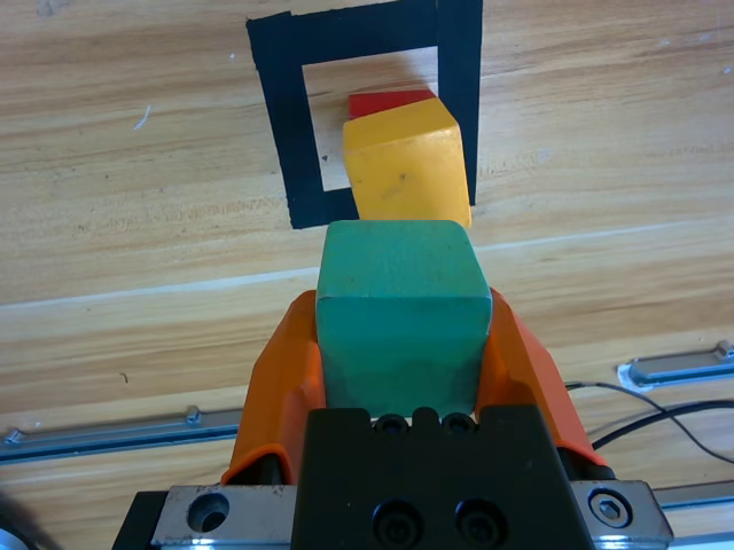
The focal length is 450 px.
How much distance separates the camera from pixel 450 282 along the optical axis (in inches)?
4.16

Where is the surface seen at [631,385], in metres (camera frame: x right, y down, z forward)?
(0.194, 0.079, 0.328)

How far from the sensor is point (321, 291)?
10.5 centimetres

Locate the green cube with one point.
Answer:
(401, 315)

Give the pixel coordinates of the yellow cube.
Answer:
(407,172)

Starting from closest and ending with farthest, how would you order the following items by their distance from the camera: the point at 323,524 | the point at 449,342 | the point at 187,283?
the point at 323,524, the point at 449,342, the point at 187,283

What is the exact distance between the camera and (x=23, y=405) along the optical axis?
317mm

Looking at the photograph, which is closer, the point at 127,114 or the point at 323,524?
the point at 323,524

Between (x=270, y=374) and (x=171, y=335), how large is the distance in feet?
0.706

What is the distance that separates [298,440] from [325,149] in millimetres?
168

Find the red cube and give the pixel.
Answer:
[384,103]

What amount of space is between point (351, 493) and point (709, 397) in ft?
1.336

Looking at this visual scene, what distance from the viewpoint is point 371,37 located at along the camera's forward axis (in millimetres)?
199

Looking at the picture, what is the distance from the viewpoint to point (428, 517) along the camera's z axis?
0.061 m

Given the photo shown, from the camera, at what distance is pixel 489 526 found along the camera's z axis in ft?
0.206

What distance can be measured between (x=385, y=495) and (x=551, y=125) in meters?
0.214

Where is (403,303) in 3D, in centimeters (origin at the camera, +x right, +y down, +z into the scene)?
(0.8, 0.6, 10.2)

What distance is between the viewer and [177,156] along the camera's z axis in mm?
224

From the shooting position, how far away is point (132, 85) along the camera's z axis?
0.669 feet

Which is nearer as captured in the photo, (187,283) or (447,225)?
(447,225)

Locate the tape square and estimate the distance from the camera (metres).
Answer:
[276, 120], 0.217 metres
